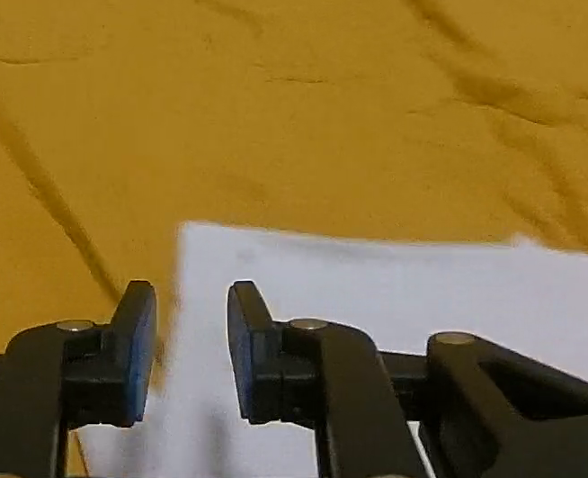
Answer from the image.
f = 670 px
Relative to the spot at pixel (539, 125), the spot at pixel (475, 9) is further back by 87 mm.
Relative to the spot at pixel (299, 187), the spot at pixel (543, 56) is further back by 148 mm.
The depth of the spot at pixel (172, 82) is 354 mm.
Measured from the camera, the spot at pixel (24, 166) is 285 mm away.
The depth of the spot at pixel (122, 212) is 282 mm.
